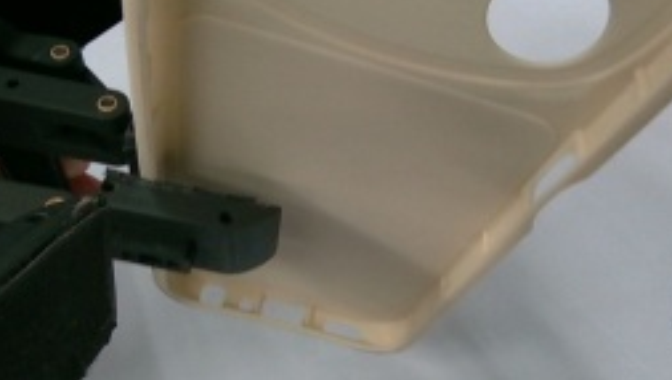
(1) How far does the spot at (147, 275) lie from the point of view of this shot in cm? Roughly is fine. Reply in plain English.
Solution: The spot at (147, 275) is at a depth of 28 cm.
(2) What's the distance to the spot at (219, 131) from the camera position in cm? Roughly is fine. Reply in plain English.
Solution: The camera is separated from the spot at (219, 131) by 12 cm.
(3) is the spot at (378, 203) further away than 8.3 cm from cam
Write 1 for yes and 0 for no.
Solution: 1
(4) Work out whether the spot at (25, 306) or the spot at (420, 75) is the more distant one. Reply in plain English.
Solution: Of the spot at (25, 306) and the spot at (420, 75), the more distant from the viewpoint is the spot at (420, 75).
